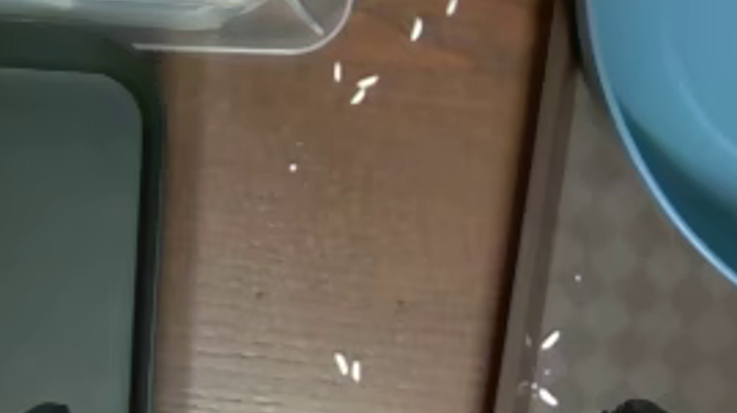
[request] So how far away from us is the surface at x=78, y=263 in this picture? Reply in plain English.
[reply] 25.3 cm or so.
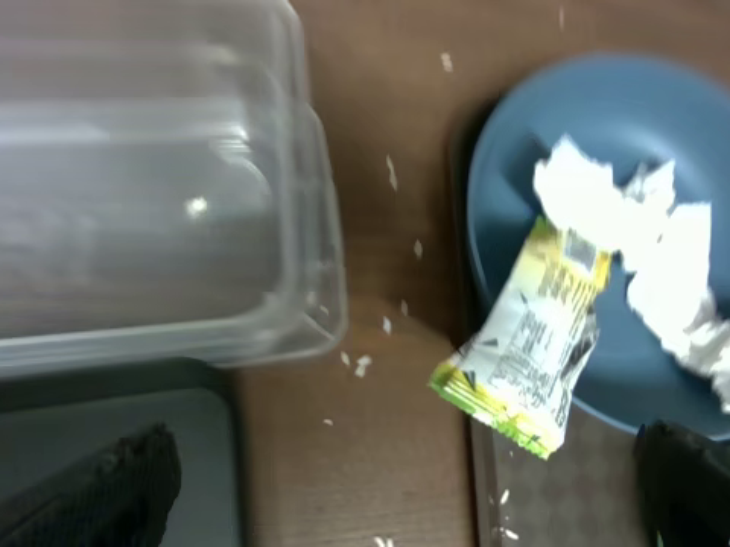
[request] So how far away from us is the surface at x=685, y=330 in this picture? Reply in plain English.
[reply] 25.1 cm or so.
